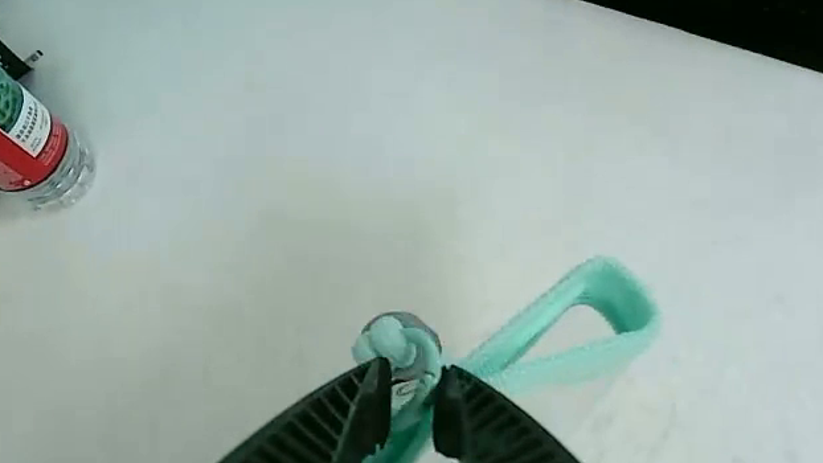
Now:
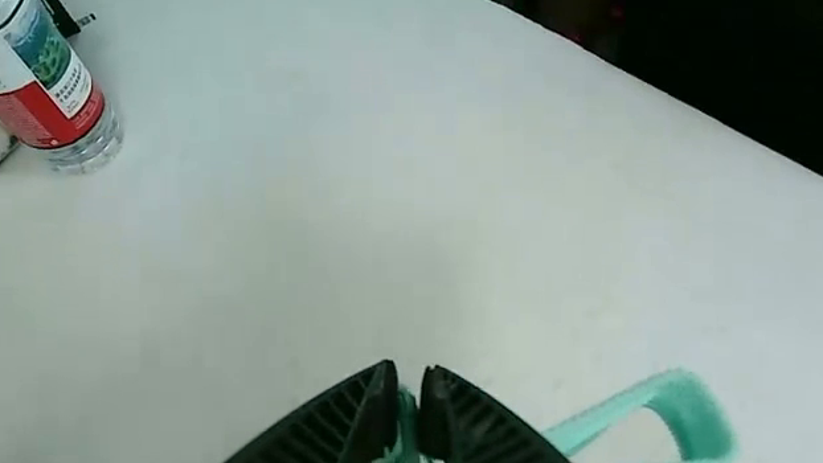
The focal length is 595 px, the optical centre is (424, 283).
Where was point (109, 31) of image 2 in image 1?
[62, 62]
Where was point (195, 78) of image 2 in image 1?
[152, 93]
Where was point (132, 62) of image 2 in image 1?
[90, 89]
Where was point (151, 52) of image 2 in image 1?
[105, 75]
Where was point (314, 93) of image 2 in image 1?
[269, 84]
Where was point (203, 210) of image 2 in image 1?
[182, 222]
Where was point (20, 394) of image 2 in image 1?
[43, 429]
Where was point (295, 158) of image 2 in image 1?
[262, 152]
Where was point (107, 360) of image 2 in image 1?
[118, 382]
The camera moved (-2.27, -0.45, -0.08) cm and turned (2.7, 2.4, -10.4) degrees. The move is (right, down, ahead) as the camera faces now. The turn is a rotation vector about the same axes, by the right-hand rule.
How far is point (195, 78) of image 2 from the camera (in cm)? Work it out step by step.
Match in image 1: (152, 93)
Lens distortion: small
With the camera's turn undone = (152, 93) rotated by (-2.7, -2.4, 10.4) degrees = (163, 72)
Disparity in x = 163 − 195 = -32 px
Pixels from centre = 163 − 424 = -261 px
Depth = (focal length × move right − pixels from centre × move ahead) ÷ disparity = (595 × (-2.27) − (-261) × (-0.08)) ÷ (-32) = (-1350.65 − 20.88) ÷ (-32) = -1371.53 ÷ (-32) = 42.9 cm
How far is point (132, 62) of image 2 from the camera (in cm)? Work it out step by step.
Match in image 1: (90, 89)
Lens distortion: small
With the camera's turn undone = (90, 89) rotated by (-2.7, -2.4, 10.4) degrees = (101, 56)
Disparity in x = 101 − 132 = -31 px
Pixels from centre = 101 − 424 = -323 px
Depth = (focal length × move right − pixels from centre × move ahead) ÷ disparity = (595 × (-2.27) − (-323) × (-0.08)) ÷ (-31) = (-1350.65 − 25.84) ÷ (-31) = -1376.49 ÷ (-31) = 44.4 cm
